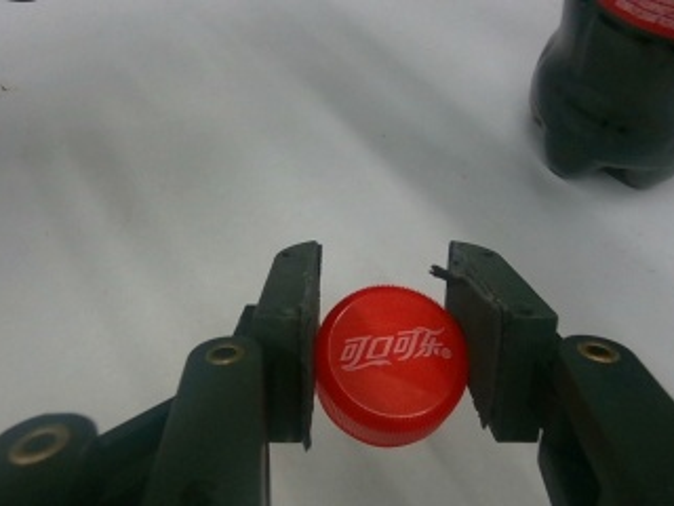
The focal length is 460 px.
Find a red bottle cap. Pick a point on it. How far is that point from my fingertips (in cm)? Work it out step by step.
Where the fingertips would meet: at (378, 279), depth ≈ 11.2 cm
Red bottle cap: at (392, 365), depth ≈ 8.2 cm
Ahead = object depth − fingertip depth = 8.2 − 11.2 = -3.0 cm
Right of the fingertips ≈ 0.0 cm
Down from the fingertips ≈ 1.4 cm
Distance = √(ahead² + right² + down²) = √((-3.0)² + 0.0² + 1.4²) = 3.3 cm
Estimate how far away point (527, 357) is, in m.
0.073
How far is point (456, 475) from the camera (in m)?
0.130
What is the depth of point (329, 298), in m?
0.158
